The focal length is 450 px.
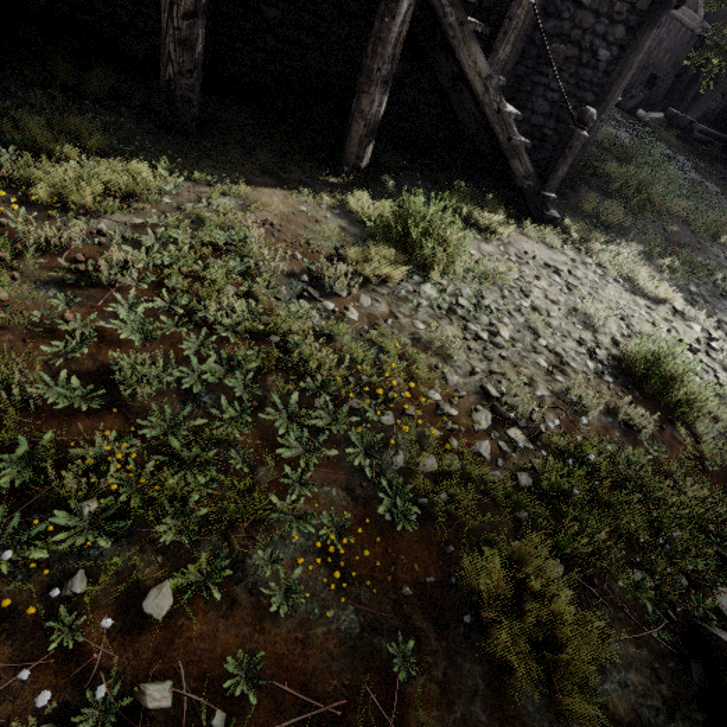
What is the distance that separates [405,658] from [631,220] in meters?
10.1

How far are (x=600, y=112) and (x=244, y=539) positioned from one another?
10.4 meters

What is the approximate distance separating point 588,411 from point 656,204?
7752 millimetres

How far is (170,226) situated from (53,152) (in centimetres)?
164

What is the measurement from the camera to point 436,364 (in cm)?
420

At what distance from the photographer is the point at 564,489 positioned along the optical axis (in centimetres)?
350

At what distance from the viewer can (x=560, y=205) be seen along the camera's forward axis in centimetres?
907

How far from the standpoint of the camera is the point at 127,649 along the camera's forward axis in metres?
2.09

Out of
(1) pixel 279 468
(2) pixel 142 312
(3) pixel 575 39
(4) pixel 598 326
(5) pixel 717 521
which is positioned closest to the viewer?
(1) pixel 279 468

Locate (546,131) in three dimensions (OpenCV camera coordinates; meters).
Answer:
(3.82, -4.81, 9.13)

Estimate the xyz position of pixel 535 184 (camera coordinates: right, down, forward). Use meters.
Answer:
(2.93, -3.03, 7.46)

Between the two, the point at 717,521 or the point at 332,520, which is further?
the point at 717,521

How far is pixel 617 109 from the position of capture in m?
19.5

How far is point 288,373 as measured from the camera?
3.61m

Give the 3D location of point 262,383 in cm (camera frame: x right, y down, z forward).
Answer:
(-76, 16, 345)

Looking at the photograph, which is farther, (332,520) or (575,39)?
(575,39)

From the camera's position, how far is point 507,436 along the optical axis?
384cm

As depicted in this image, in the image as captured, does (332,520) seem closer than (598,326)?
Yes

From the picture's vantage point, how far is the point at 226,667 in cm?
210

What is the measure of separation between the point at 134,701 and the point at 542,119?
1060cm

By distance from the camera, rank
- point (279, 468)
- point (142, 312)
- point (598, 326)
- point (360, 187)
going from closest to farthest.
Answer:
1. point (279, 468)
2. point (142, 312)
3. point (598, 326)
4. point (360, 187)

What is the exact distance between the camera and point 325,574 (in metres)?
2.58

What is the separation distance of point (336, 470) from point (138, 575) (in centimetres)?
129
